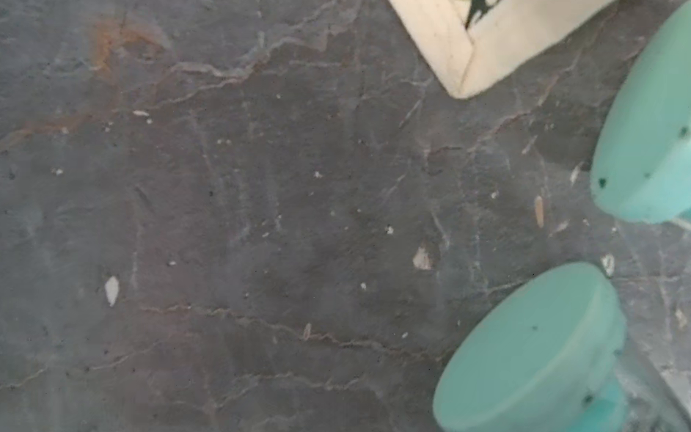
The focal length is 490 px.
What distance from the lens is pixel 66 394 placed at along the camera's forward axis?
108mm

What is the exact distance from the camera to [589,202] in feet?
0.39

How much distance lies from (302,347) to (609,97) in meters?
0.09

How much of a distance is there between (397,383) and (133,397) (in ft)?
0.19

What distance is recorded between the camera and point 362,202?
4.43 inches

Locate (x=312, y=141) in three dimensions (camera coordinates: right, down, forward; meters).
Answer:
(-0.007, -0.016, 0.110)

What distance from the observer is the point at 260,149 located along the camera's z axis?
109mm

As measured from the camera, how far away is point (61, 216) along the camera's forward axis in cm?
10.5

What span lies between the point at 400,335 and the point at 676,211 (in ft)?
0.21

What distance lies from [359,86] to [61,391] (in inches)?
3.36

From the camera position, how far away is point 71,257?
0.11 meters

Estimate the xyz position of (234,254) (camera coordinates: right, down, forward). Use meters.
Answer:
(-0.023, 0.008, 0.110)

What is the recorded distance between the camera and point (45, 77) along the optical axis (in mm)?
102

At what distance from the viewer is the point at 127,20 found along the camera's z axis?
0.10 metres

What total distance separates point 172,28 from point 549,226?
0.10 metres

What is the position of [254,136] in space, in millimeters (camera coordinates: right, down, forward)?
(-19, -16, 108)

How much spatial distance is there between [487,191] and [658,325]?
0.06m

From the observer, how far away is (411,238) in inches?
4.51
